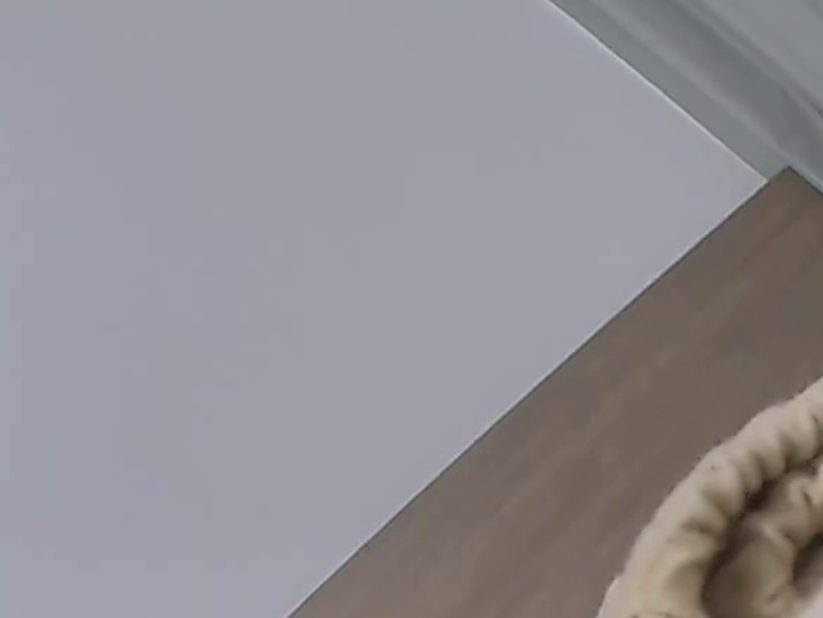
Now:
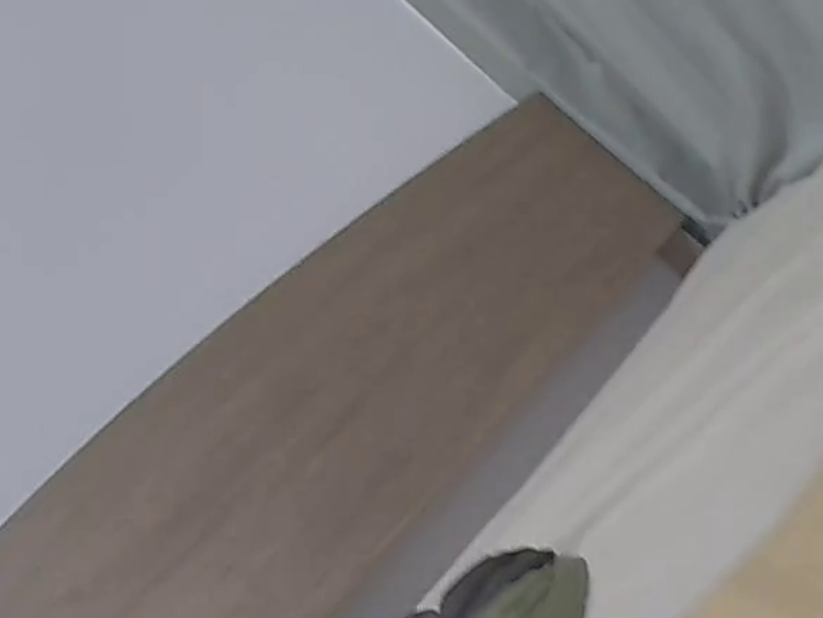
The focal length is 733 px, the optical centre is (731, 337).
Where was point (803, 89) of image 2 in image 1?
out of view
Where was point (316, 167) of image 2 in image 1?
[581, 252]
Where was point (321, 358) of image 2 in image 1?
[606, 444]
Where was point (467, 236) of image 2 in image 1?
[735, 318]
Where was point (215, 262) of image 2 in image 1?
[493, 348]
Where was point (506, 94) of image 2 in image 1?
[756, 171]
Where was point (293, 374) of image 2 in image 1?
[580, 460]
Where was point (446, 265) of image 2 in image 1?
[717, 348]
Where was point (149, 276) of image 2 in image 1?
[430, 363]
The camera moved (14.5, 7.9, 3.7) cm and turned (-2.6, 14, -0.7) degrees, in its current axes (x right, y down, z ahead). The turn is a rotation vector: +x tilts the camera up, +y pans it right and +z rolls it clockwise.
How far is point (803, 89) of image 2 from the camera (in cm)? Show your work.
Same point in image 1: out of view, so can't triangulate
Depth ≈ 116.7 cm
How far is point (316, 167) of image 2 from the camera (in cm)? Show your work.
Same point in image 1: (581, 252)
Lens distortion: too large to triangulate
Depth ≈ 113.8 cm
